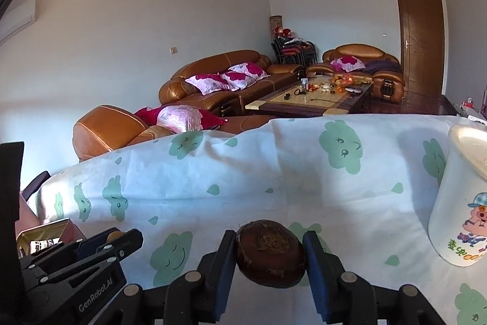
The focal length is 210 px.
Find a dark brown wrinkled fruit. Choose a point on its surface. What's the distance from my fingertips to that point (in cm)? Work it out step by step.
Where the fingertips would meet: pixel (270, 240), depth: about 12.9 cm
Dark brown wrinkled fruit: pixel (271, 258), depth: about 10.0 cm
Forward = object depth - fingertip depth = 10.0 - 12.9 = -2.9 cm
Right of the fingertips: about 0.0 cm
Down from the fingertips: about 0.1 cm
Distance = sqrt(forward^2 + right^2 + down^2) = sqrt((-2.9)^2 + 0.0^2 + 0.1^2) = 2.9 cm
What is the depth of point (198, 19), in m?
2.265
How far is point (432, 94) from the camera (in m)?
2.878
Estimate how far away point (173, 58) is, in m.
2.225
